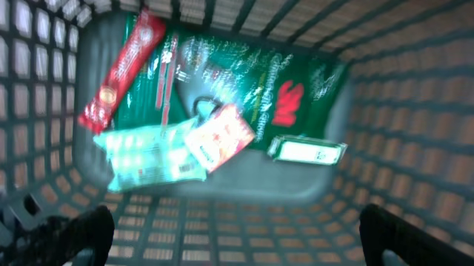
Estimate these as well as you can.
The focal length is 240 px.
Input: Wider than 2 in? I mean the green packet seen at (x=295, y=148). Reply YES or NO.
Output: NO
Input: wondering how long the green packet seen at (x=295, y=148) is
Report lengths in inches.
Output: 4.1 in
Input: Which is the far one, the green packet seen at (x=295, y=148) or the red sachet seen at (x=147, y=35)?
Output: The green packet
